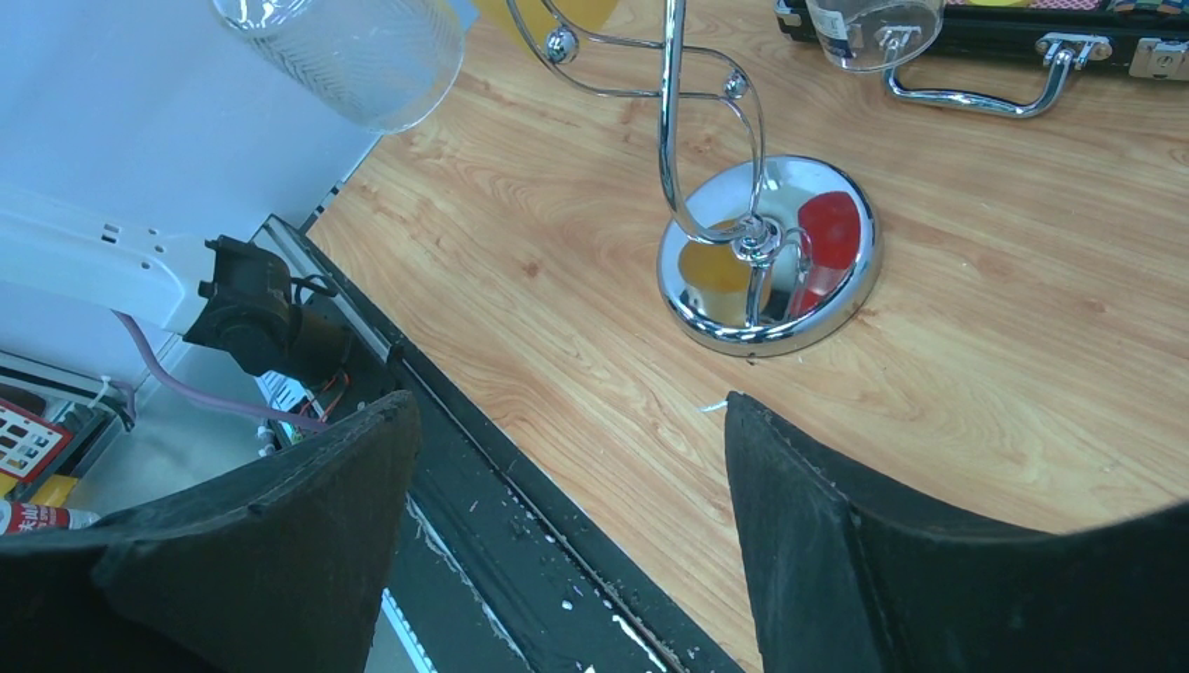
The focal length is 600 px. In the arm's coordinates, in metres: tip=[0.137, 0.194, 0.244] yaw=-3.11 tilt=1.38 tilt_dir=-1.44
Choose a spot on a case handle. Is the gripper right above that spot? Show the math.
Case handle: pixel (1059, 45)
Where the gripper would land: (774, 538)
Error right in the picture ≈ 0.202 m
Error up in the picture ≈ 0.247 m
Picture right, in the arm's axes = (cos(yaw), sin(yaw)) = (cos(-3.11), sin(-3.11)) = (-1.000, -0.032)
Picture up, in the arm's axes = (-sin(yaw), cos(yaw)) = (0.032, -1.000)
Move = error right × picture right + error up × picture up = 0.202 × (-1.000, -0.032) + 0.247 × (0.032, -1.000) = (-0.194, -0.253) m
Target = tip + move = (0.137, 0.194) + (-0.194, -0.253) = (-0.057, -0.059) m
Distance to move = √((-0.194)² + (-0.253)²) = 0.319 m
Lined up (within 0.02 m)? 0.319 ≥ 0.02, so no
